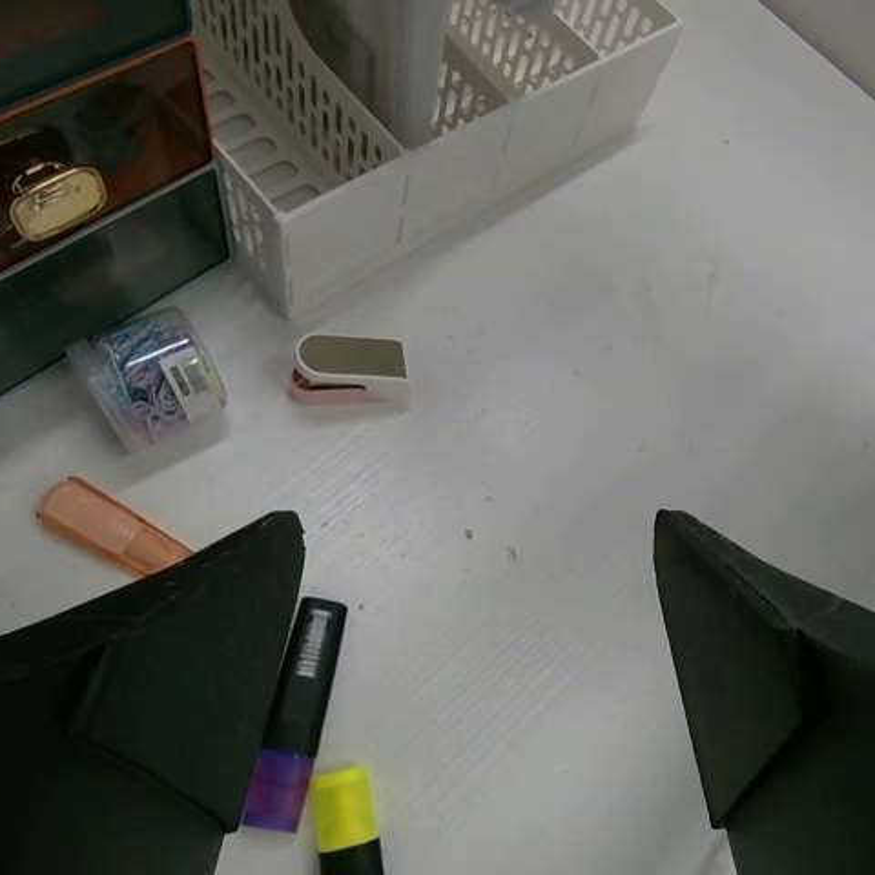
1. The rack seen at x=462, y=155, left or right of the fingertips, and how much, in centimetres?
1.6 centimeters left
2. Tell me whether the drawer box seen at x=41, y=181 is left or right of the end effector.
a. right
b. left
b.
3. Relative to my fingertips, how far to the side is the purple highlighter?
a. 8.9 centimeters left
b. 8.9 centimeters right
a.
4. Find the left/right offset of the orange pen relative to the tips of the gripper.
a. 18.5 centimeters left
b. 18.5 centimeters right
a.
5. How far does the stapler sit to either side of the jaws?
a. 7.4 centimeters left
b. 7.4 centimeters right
a.
